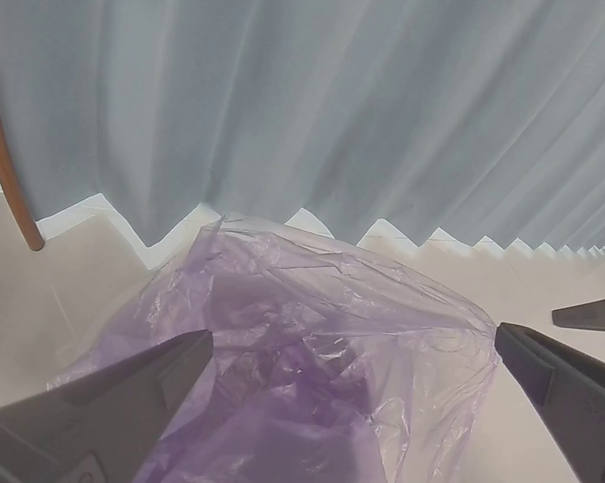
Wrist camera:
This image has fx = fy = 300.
Question: What distance is the spot at pixel column 284, row 145 from the camera at, in inches? Digits only.
Answer: 16.0

Question: What distance is the spot at pixel column 529, row 291 from the camera at, in inches? Digits only.
Answer: 32.1

Question: What distance is the spot at pixel column 299, row 126 from the camera at, in inches? Digits only.
Answer: 14.8

Question: What distance is the spot at pixel column 185, row 58 from the camera at, in inches? Digits only.
Answer: 11.3

Question: What distance is the spot at pixel column 95, row 153 from the camera at, in inches? Digits only.
Answer: 17.3

Question: What distance is the spot at pixel column 453, row 246 from the camera at, in inches? Digits only.
Answer: 32.5

Question: I'd like the distance from the camera to the spot at pixel column 359, row 35. Measure in inches. Digits only.
Answer: 11.6

Question: Find the distance between the spot at pixel column 299, row 126 and the spot at pixel column 95, row 153. Measure in inches. Digits only.
Answer: 13.6

